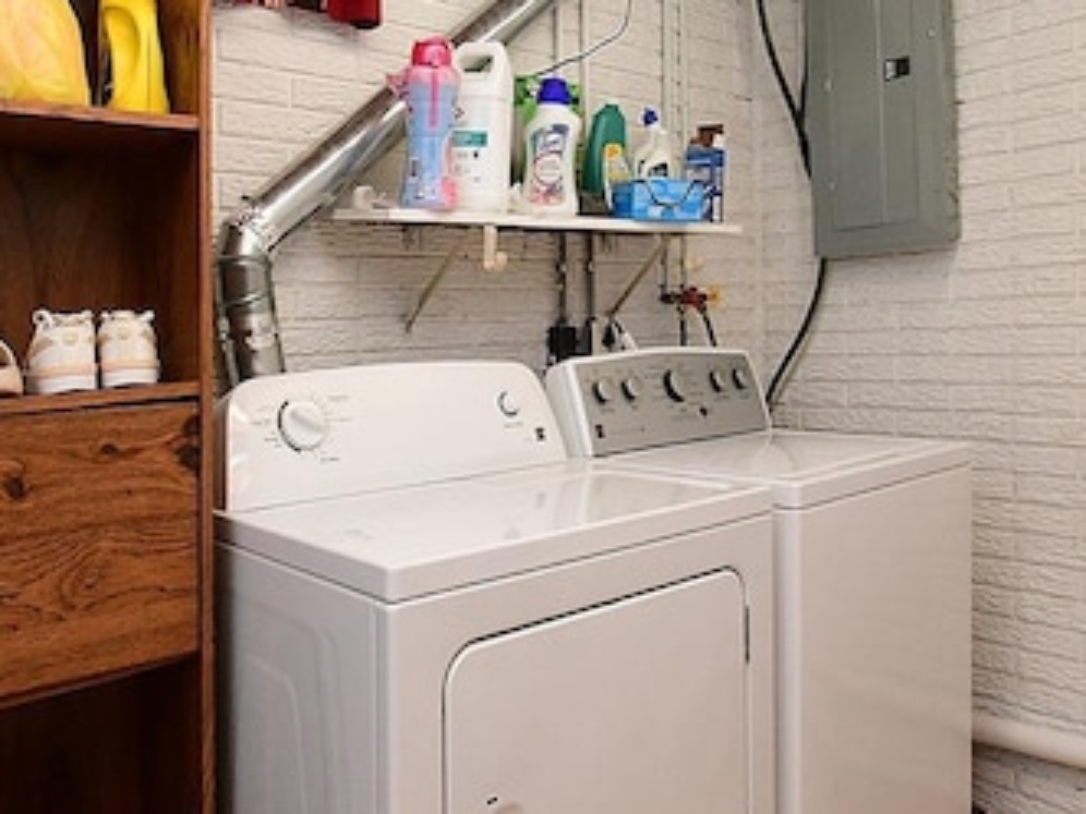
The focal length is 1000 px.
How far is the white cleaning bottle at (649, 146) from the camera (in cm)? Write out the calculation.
Endpoints: (651, 106), (651, 177)
Real span ≈ 16.0 cm
Span in the image = 177 − 106 = 71 px
Depth = focal length × real span ÷ span in the image = 1000 × 16.0 ÷ 71 = 225.4 cm
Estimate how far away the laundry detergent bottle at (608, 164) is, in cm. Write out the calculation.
Endpoints: (609, 102), (602, 213)
Real span ≈ 24.9 cm
Span in the image = √((609 − 602)² + (213 − 102)²) = 111 px
Depth = focal length × real span ÷ span in the image = 1000 × 24.9 ÷ 111 = 224.3 cm
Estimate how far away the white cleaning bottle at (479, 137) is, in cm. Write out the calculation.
Endpoints: (483, 40), (482, 214)
Real span ≈ 32.6 cm
Span in the image = √((483 − 482)² + (214 − 40)²) = 174 px
Depth = focal length × real span ÷ span in the image = 1000 × 32.6 ÷ 174 = 187.4 cm
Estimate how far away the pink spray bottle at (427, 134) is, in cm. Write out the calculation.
Endpoints: (427, 36), (427, 211)
Real span ≈ 31.7 cm
Span in the image = 211 − 36 = 175 px
Depth = focal length × real span ÷ span in the image = 1000 × 31.7 ÷ 175 = 181.1 cm
